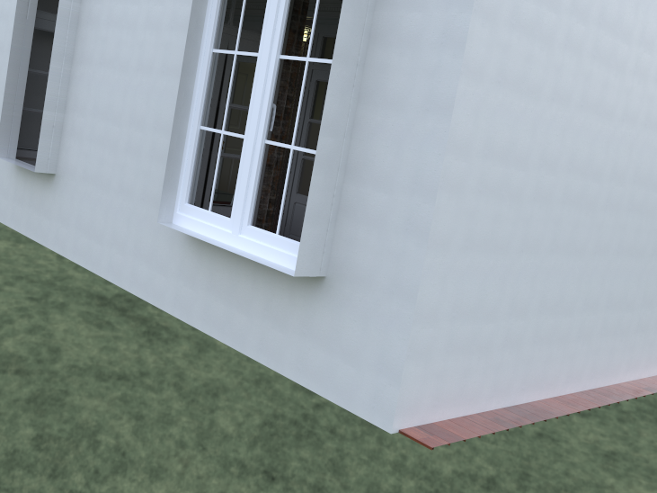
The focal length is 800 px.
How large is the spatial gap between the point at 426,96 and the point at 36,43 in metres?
6.24

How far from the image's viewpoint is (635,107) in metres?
5.54

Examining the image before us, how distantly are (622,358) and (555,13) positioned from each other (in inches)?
116

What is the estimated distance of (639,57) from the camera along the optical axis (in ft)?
17.8

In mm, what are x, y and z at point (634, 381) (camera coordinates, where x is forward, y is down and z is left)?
(6468, 1072, -2430)

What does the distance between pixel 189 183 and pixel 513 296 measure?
2.37 meters

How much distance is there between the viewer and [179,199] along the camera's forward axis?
5.70 meters

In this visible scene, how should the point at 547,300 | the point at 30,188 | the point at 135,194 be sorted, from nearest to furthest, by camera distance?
the point at 547,300 → the point at 135,194 → the point at 30,188

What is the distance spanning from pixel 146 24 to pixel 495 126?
327 centimetres

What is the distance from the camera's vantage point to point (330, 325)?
15.7 ft

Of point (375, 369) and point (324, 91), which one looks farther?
point (324, 91)

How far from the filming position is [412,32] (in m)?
4.36

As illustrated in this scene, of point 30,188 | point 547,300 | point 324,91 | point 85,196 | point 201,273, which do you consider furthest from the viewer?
point 324,91

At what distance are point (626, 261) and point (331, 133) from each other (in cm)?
271

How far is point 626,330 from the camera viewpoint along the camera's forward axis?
623 centimetres

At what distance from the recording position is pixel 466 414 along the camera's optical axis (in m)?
4.91

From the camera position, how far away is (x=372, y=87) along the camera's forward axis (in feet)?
15.0

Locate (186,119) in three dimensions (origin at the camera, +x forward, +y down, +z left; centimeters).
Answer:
(562, -91, 101)

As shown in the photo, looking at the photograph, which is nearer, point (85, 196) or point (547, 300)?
point (547, 300)

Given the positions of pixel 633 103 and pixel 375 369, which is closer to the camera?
pixel 375 369

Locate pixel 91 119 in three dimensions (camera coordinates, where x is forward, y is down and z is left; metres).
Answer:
(6.94, -1.12, 2.10)

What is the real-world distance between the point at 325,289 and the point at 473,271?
878 millimetres

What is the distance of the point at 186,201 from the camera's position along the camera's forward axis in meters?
5.68
